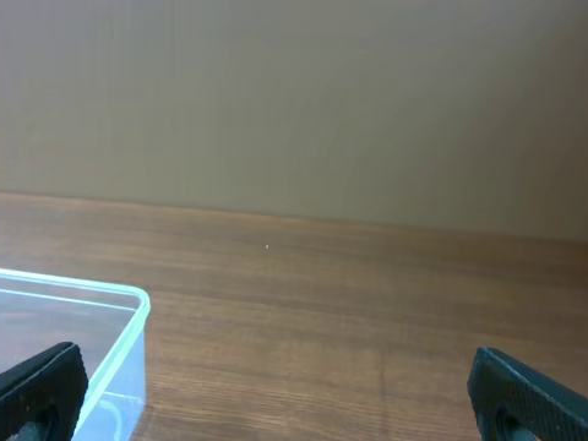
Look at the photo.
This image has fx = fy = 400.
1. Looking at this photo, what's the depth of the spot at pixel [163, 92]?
568 millimeters.
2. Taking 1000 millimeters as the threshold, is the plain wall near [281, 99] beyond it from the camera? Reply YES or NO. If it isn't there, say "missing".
NO.
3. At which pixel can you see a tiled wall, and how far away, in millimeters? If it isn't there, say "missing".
missing
